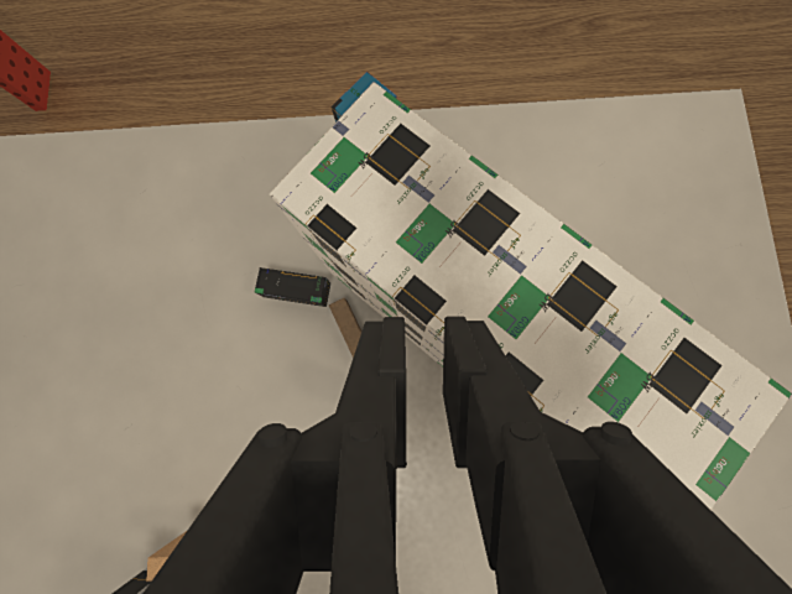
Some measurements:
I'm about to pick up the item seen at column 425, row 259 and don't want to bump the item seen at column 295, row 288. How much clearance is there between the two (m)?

0.007

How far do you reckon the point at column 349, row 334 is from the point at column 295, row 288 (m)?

0.059

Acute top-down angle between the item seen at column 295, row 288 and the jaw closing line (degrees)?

9

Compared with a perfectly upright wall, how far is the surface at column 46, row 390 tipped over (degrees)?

90

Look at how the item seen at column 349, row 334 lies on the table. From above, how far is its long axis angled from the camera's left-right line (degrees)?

64

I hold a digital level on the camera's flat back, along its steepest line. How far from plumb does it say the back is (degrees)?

80

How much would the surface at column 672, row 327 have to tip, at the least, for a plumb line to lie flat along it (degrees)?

90

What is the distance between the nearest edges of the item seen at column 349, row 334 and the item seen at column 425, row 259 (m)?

0.010

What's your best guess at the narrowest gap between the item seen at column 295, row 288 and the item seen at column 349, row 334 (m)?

0.005

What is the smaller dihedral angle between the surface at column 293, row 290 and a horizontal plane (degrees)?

1

